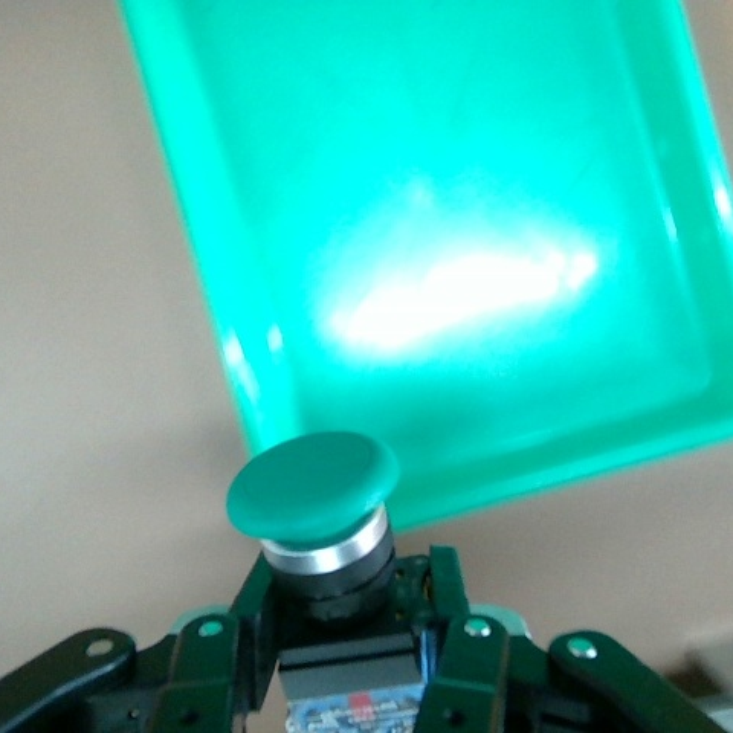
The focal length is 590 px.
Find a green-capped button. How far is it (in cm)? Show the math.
Pixel: (303, 492)
Edges: (236, 527), (389, 451)
Apparent size = sqrt((389 - 236)^2 + (527 - 451)^2) = 171 px
Physical size: about 3.7 cm
Distance = focal length * physical size / apparent size = 590 * 3.7 / 171 = 12.8 cm
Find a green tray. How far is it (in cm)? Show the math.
Pixel: (466, 229)
Edges: (203, 281), (717, 140)
Apparent size = sqrt((717 - 203)^2 + (281 - 140)^2) = 533 px
Physical size: about 25.2 cm
Distance = focal length * physical size / apparent size = 590 * 25.2 / 533 = 27.9 cm
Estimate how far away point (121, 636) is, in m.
0.114
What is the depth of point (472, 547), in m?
0.306
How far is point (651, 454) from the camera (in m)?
0.279
